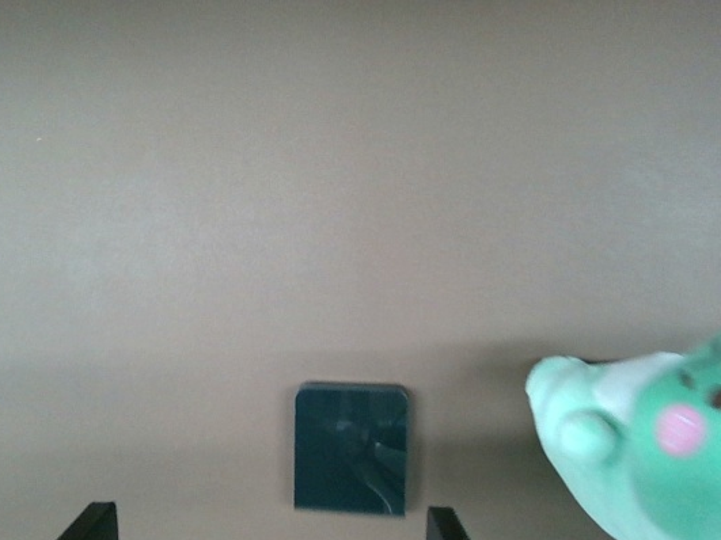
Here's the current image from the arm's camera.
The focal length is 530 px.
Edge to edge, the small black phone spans 2.9 inches.
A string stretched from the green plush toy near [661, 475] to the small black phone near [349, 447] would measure 7.4 inches.
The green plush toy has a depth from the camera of 7.3 inches.
